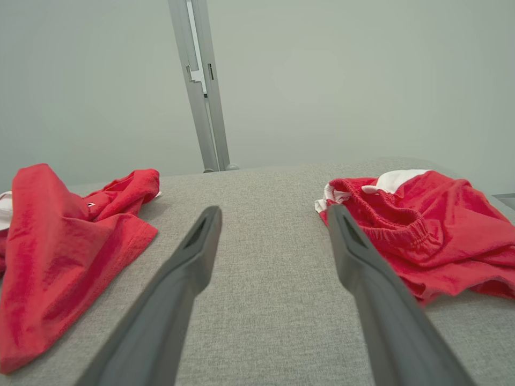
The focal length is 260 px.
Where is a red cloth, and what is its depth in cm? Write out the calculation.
Position in the image: (78, 237)
Opposite edges: (13, 207), (99, 294)
Size in the image = sqrt((99 - 13)**2 + (294 - 207)**2) = 122 px
True size ~ 10.8 cm
Distance = focal length * true size / size in the image = 260 * 10.8 / 122 = 23.0 cm
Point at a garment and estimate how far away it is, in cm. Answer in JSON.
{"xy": [454, 248], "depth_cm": 21.0}
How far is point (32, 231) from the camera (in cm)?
21.9
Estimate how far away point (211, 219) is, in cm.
9.8
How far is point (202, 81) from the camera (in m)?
0.64
